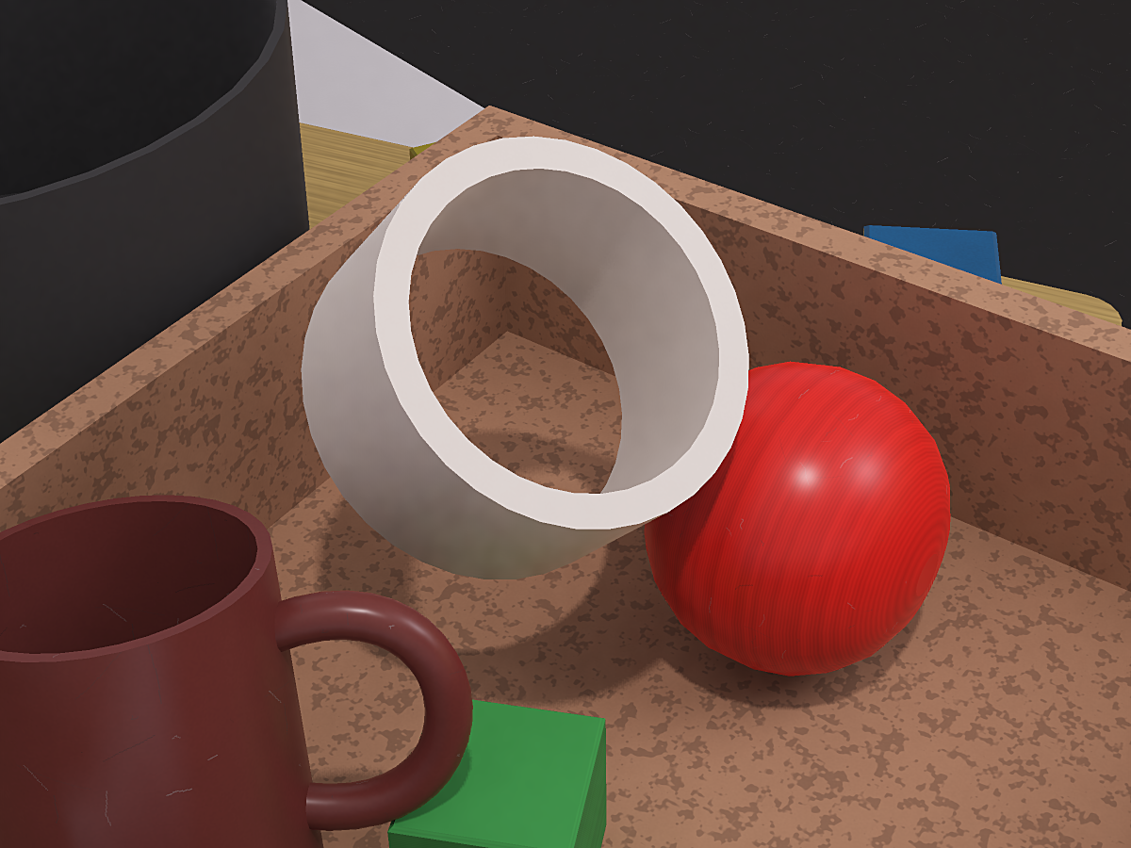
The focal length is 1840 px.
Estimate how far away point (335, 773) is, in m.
0.451
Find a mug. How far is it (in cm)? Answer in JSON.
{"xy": [189, 689], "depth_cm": 34.8}
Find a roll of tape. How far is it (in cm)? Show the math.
Location: (624, 293)
Endpoints: (379, 533), (678, 204)
Span in the image = √((678 - 379)² + (533 - 204)²) = 445 px
Physical span ≈ 10.3 cm
Depth = focal length × physical span / span in the image = 1840 × 10.3 / 445 = 42.6 cm
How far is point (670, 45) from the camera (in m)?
2.687
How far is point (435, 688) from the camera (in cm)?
37.3
